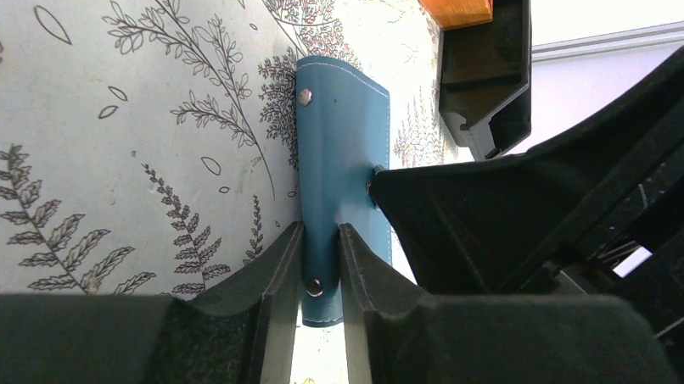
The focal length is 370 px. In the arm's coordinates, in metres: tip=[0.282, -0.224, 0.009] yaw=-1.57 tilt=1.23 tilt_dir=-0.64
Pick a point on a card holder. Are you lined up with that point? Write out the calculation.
Card holder: pixel (339, 147)
Spot straight below the gripper: (320, 230)
Error right in the picture ≈ 0.007 m
Error up in the picture ≈ 0.034 m
Picture right, in the arm's axes = (cos(yaw), sin(yaw)) = (cos(-1.57), sin(-1.57)) = (0.001, -1.000)
Picture up, in the arm's axes = (-sin(yaw), cos(yaw)) = (1.000, 0.001)
Move = error right × picture right + error up × picture up = 0.007 × (0.001, -1.000) + 0.034 × (1.000, 0.001) = (0.034, -0.007) m
Goal = tip + move = (0.282, -0.224) + (0.034, -0.007) = (0.316, -0.231) m
Length of the move = √(0.034² + (-0.007)²) = 0.035 m
Lined up (within 0.02 m)? 0.035 ≥ 0.02, so no
